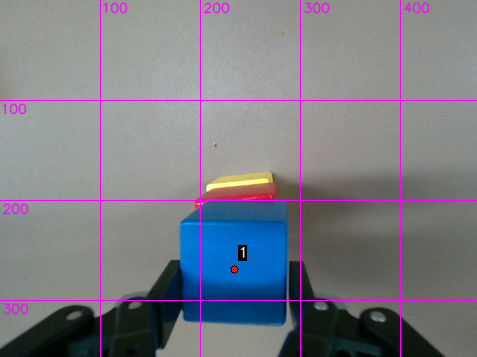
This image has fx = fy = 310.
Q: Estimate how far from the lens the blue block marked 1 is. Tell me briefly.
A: From where the picture was taken, the blue block marked 1 is about 14.1 cm away.
